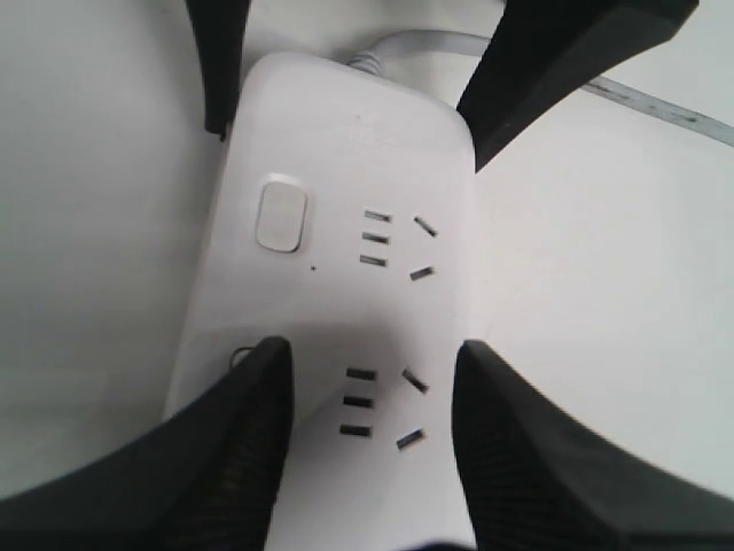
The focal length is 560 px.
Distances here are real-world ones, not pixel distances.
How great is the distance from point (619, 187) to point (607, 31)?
4.56 inches

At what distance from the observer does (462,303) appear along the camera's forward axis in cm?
15.3

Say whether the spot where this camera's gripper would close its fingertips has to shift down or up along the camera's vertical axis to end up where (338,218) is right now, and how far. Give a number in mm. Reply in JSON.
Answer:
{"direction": "up", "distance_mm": 42}

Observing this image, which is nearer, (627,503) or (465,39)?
(627,503)

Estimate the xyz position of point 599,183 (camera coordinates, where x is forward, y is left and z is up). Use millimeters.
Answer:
(227, -93, 28)

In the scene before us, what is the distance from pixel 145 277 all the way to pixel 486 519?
106 mm

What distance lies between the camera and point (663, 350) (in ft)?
0.712

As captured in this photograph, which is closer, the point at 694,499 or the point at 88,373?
the point at 694,499

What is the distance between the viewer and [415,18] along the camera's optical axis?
21.4 centimetres

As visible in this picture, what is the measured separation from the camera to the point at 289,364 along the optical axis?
0.115m

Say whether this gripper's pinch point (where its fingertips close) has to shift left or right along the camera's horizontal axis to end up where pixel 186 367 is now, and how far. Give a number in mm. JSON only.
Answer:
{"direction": "left", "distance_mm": 41}

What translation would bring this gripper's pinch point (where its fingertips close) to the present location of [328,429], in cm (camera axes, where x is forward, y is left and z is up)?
(1.0, 1.0, -0.7)

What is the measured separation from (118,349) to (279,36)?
0.368 feet

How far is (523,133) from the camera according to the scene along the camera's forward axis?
21.9 centimetres

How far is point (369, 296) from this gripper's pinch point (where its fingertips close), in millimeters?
32

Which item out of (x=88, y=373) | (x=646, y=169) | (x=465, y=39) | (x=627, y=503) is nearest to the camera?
(x=627, y=503)

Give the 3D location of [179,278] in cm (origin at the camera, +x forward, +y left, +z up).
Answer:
(15.6, 5.1, -0.7)

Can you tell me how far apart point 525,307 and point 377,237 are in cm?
7.6

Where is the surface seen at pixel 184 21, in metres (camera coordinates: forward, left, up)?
(0.177, 0.057, 0.072)

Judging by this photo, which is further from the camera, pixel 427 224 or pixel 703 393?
pixel 703 393

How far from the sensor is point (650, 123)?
0.815 feet

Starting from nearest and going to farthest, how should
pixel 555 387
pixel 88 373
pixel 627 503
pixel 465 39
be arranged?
pixel 627 503 < pixel 88 373 < pixel 555 387 < pixel 465 39

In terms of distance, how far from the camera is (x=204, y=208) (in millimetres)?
164

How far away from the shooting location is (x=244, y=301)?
13.1 centimetres

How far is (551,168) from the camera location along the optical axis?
0.220 meters

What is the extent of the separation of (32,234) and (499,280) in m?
0.142

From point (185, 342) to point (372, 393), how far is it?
4.5 cm
